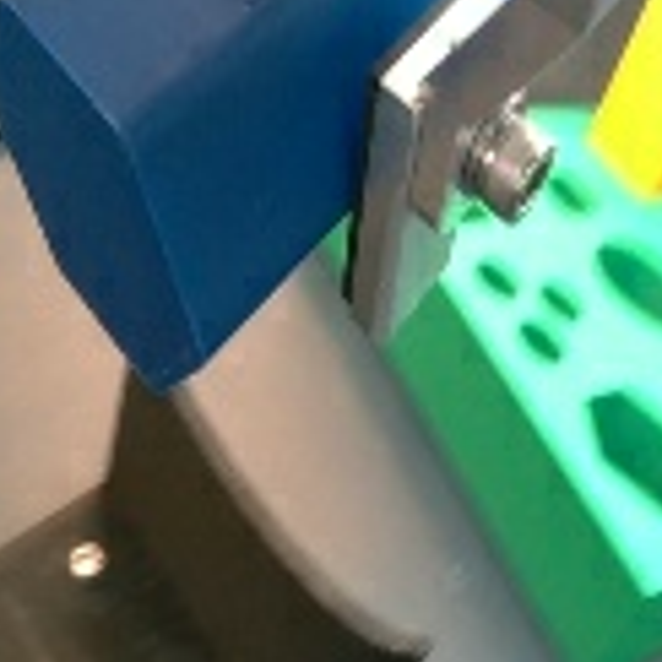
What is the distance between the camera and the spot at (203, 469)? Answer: The camera is 10.4 in from the spot at (203, 469).
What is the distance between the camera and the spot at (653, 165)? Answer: The camera is 19.6 in from the spot at (653, 165).
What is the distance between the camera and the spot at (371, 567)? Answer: The camera is 13.4 in from the spot at (371, 567).
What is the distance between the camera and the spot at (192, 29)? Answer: The camera is 4.4 in from the spot at (192, 29).
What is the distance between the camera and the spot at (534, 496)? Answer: The camera is 13.8 in from the spot at (534, 496).
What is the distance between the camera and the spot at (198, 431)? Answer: The camera is 10.5 in from the spot at (198, 431).
